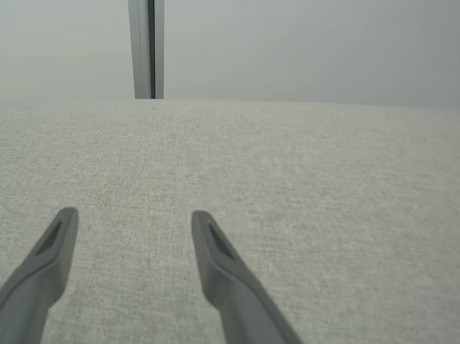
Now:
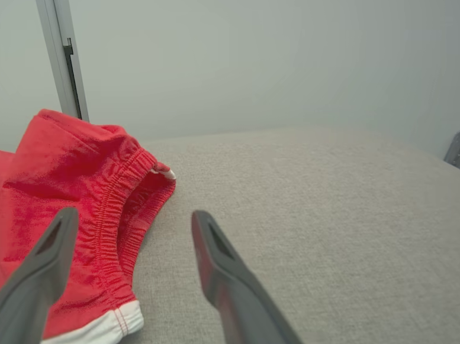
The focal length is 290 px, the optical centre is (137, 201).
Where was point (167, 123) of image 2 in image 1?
[264, 85]
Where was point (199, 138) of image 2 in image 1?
[342, 106]
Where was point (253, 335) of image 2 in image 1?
on the gripper
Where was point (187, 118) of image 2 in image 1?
[293, 80]
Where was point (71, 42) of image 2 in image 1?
out of view
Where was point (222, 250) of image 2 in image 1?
on the gripper
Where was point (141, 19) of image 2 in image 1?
out of view
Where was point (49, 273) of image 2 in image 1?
on the gripper
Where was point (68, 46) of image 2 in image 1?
out of view
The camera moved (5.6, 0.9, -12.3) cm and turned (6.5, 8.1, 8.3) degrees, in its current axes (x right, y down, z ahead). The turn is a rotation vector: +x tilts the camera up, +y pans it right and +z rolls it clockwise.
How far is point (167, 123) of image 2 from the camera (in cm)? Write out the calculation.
Same point in image 1: (264, 85)
Lens distortion: small
With the camera's turn undone = (264, 85) rotated by (-6.5, -8.1, -8.3) degrees = (200, 113)
Disparity in x = 200 - 167 = 33 px
Pixels from centre = 200 - 137 = 63 px
Depth = (focal length * move right - pixels from centre * move ahead) / disparity = (290 * 5.6 - 63 * (-12.3)) / 33 = (1624 - (-774.9)) / 33 = 2398.9 / 33 = 72.7 cm
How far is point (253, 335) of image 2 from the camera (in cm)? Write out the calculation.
Same point in image 1: it moves with the camera, so can't triangulate
Depth by eye ≈ 6.4 cm
